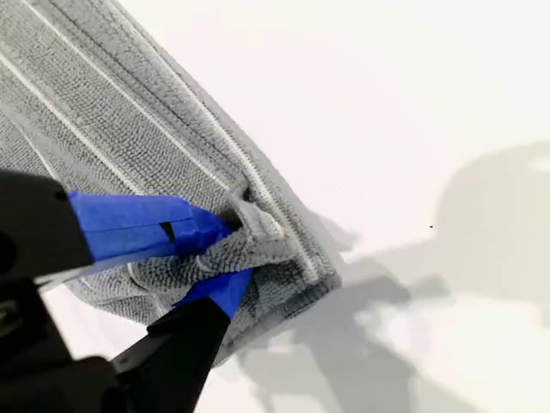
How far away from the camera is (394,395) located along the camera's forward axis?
162 millimetres

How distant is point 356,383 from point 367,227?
0.237 feet

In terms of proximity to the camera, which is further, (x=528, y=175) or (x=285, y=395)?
(x=285, y=395)

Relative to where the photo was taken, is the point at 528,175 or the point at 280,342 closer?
the point at 528,175

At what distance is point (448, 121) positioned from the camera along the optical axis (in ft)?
0.402

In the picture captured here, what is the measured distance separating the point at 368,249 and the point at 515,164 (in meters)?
0.056

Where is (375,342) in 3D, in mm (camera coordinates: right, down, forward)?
(40, 55, 158)

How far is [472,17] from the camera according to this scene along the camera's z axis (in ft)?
0.364

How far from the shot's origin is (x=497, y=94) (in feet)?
0.378

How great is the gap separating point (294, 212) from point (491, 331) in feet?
0.271

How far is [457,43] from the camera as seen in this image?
0.114m

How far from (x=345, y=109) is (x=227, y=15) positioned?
0.174 ft

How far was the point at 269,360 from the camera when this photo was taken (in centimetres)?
18.4

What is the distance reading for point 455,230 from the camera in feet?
0.436

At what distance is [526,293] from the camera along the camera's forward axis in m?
0.131

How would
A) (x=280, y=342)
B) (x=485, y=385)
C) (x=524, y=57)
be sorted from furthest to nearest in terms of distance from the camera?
(x=280, y=342)
(x=485, y=385)
(x=524, y=57)

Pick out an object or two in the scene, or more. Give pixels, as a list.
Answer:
- towel (104, 120)

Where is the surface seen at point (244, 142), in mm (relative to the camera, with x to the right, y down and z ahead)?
(-13, -25, 152)
